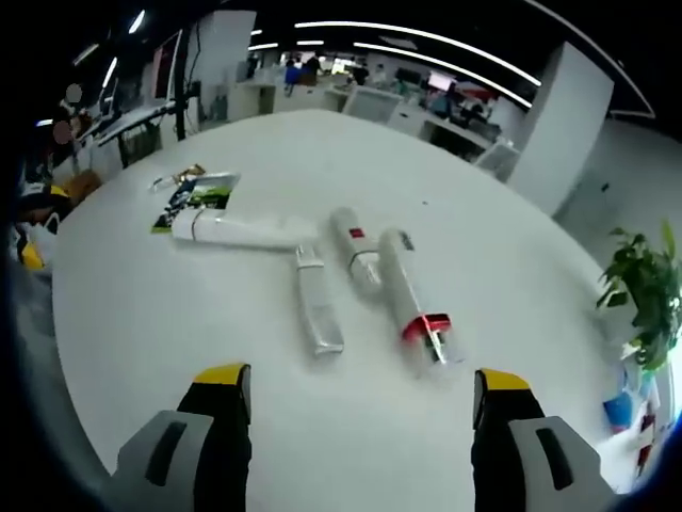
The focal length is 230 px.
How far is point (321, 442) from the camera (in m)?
0.130
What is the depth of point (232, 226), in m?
0.229
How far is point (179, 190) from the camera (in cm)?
28.7
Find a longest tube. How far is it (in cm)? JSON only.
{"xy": [238, 229], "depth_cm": 23.1}
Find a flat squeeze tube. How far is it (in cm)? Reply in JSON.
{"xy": [318, 307], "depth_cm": 17.9}
